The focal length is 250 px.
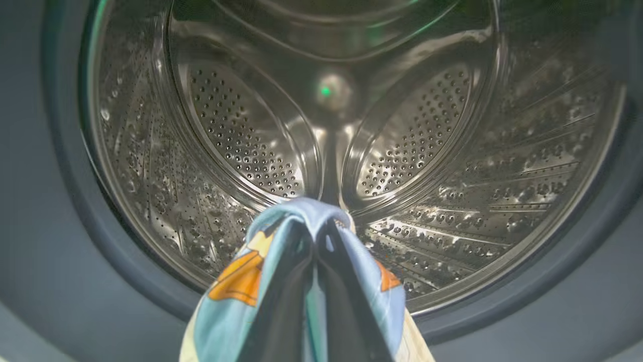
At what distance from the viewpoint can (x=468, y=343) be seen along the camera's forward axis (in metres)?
0.186

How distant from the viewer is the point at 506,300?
0.186m

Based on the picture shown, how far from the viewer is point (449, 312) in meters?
0.211

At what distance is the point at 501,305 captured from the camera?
186 mm
